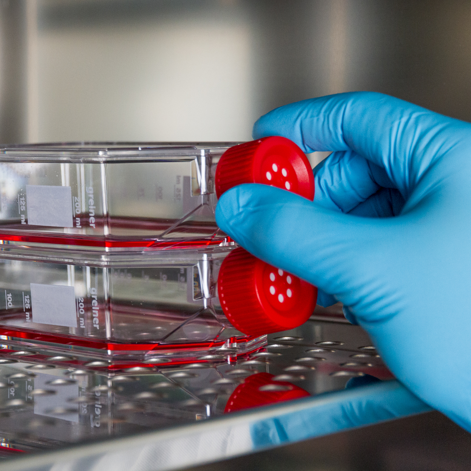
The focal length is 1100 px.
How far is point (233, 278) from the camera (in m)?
0.382
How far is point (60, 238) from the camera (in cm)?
42.3
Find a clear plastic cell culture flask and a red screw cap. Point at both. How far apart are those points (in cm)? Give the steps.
Clear plastic cell culture flask: pixel (106, 190), depth ≈ 41.3 cm
Red screw cap: pixel (266, 166), depth ≈ 38.5 cm
Gap across the image ≈ 5.9 cm
Depth gap = 41.3 - 38.5 = 2.8 cm
Straight-line distance = √(gap across the image² + depth gap²) = √(5.9² + 2.8²) = 6.5 cm
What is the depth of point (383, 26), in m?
0.538
